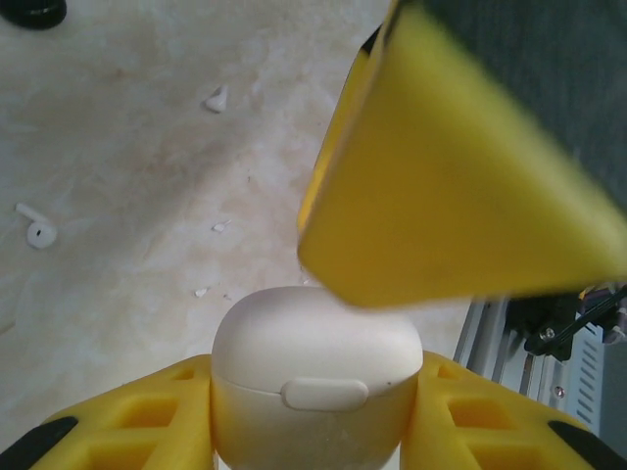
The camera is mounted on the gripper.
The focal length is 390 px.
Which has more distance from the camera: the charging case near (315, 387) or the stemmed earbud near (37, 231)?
The stemmed earbud.
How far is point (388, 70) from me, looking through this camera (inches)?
About 1.4 in.
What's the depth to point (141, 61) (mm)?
About 323 mm.
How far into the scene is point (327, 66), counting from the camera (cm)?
About 41.3 cm.
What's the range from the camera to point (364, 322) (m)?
About 0.076 m.
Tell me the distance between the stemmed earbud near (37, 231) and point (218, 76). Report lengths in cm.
About 20.0 cm.
